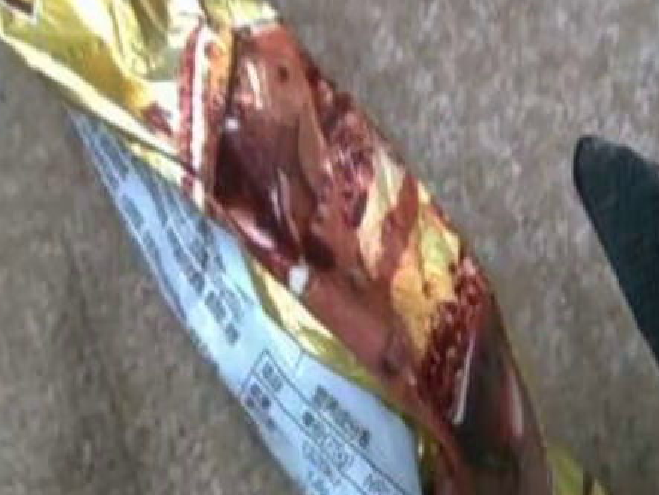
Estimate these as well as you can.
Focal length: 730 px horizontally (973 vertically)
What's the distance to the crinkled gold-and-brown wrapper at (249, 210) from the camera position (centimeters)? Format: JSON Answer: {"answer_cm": 12.1}
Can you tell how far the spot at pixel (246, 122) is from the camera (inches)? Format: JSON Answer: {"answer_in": 4.7}
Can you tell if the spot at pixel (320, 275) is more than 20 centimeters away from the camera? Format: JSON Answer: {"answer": false}
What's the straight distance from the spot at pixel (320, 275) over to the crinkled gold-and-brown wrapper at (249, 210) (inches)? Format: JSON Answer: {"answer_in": 0.6}
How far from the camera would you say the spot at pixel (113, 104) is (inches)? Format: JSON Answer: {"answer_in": 4.7}
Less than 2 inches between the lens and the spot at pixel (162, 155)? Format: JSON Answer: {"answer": false}
